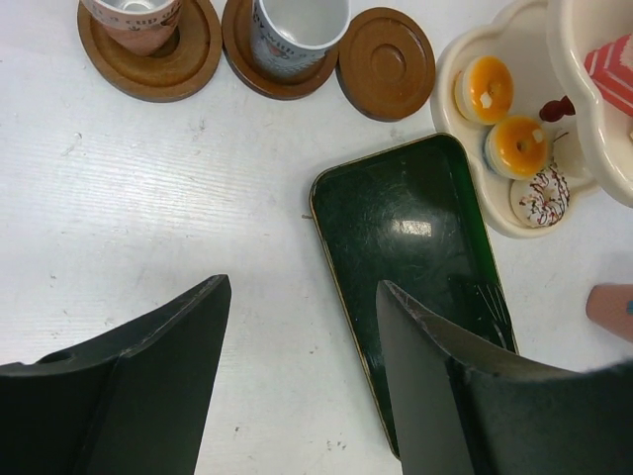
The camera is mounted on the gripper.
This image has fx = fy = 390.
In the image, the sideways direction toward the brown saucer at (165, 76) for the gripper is left.
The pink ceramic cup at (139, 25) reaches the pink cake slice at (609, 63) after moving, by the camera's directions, 331 millimetres to the right, 6 millimetres down and 40 millimetres forward.
